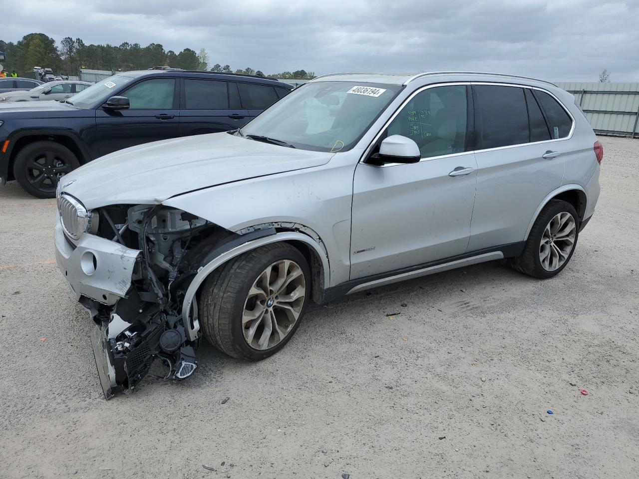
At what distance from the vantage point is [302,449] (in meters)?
2.65

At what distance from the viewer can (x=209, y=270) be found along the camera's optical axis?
2.97 m

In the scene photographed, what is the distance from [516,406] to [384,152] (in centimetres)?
176

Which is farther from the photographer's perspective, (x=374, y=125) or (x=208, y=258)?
(x=374, y=125)

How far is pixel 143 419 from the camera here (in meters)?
2.80

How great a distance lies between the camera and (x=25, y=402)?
9.49 feet

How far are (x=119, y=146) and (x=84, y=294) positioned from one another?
513 cm

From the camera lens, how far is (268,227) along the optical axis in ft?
10.3

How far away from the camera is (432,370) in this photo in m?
3.43

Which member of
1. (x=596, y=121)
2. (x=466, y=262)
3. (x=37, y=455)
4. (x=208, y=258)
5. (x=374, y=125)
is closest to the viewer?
(x=37, y=455)

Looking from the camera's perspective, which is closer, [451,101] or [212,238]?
[212,238]

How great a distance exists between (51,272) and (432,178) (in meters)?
3.44

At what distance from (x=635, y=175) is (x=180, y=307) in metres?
11.8

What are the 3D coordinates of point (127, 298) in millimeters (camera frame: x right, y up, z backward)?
(-1085, -333, -2934)

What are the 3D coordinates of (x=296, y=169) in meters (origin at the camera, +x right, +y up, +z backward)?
(-0.15, 0.44, -3.31)

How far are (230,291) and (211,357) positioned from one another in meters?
0.65

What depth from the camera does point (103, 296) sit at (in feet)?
9.64

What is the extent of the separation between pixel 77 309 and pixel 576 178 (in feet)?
14.7

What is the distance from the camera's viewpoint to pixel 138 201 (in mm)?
2871

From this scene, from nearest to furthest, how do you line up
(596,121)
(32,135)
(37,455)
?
1. (37,455)
2. (32,135)
3. (596,121)

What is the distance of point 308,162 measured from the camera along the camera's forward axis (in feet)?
11.2

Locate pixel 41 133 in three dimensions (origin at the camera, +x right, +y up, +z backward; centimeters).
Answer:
(-389, 147, -727)

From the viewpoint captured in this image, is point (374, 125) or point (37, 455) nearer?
point (37, 455)
